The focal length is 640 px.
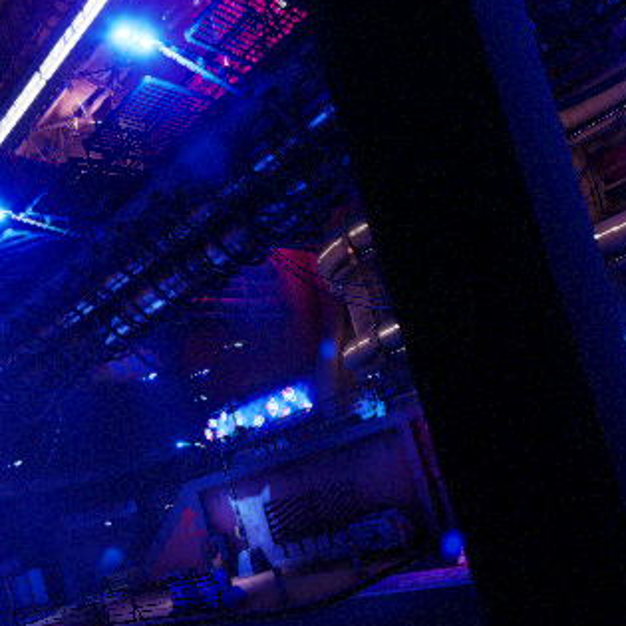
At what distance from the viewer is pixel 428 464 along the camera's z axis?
21.0m

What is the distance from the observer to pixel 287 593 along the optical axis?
18680 mm

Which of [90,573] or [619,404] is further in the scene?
[90,573]

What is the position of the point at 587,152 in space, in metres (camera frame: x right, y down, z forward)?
(9.96, -5.59, 23.43)

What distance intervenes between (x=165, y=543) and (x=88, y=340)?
11.4 m

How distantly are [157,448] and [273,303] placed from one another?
13.6 m

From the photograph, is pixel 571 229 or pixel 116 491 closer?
pixel 571 229

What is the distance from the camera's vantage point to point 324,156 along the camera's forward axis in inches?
693

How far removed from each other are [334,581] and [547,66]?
47.4ft

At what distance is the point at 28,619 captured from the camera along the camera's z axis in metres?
34.8

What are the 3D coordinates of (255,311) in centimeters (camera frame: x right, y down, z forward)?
(-348, 26, 4197)

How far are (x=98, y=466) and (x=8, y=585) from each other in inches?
382

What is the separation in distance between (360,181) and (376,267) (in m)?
29.1

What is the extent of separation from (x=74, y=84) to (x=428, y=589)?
56.2 metres

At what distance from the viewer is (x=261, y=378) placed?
4587 cm

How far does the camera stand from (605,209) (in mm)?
23085

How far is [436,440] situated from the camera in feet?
2.24

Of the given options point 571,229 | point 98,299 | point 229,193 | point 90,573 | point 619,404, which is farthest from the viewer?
point 90,573

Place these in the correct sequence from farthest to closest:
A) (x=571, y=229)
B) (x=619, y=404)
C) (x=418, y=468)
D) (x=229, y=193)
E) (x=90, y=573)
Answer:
(x=90, y=573), (x=418, y=468), (x=229, y=193), (x=571, y=229), (x=619, y=404)

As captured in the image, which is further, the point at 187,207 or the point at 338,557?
the point at 338,557

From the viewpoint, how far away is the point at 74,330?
2550 cm

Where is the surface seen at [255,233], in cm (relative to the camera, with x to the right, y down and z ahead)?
(-151, -202, 1888)

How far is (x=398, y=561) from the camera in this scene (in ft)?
60.3
